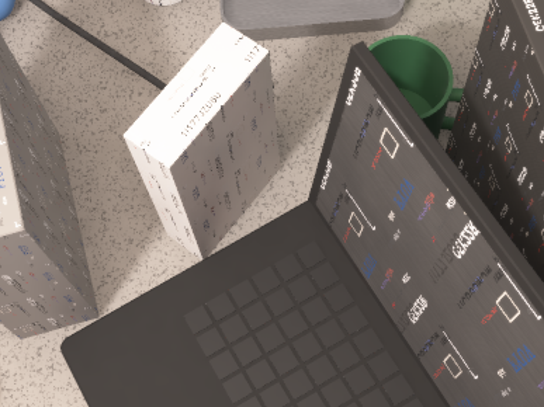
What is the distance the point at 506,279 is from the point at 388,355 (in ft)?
0.610

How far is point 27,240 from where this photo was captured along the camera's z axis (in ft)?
1.752

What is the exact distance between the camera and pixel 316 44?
0.777 metres

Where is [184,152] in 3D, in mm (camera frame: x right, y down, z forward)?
(-51, -30, 553)

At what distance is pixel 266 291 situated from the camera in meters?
0.690

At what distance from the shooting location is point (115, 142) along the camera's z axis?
75.4 centimetres

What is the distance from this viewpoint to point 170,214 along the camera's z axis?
650 millimetres

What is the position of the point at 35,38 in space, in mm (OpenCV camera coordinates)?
(-200, -140, 792)

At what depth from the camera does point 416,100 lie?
29.53 inches

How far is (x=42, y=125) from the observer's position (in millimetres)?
685

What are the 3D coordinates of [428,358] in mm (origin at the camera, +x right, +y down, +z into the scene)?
(104, 104, 645)

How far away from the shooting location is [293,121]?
753mm

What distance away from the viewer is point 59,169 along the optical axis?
708 mm
